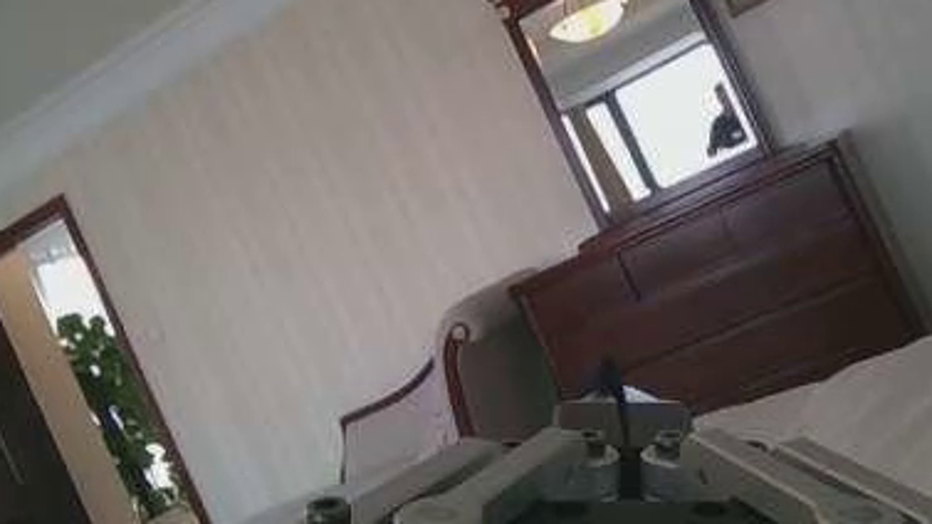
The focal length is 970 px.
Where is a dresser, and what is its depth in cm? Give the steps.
Pixel: (755, 285)
Opposite edges: (552, 368), (876, 233)
Apparent size = sqrt((876 - 552)^2 + (368 - 233)^2) = 351 px
Actual size ≈ 112.8 cm
Depth = focal length * actual size / apparent size = 970 * 112.8 / 351 = 311.7 cm
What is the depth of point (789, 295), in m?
2.932
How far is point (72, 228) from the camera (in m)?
4.462
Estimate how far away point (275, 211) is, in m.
4.087
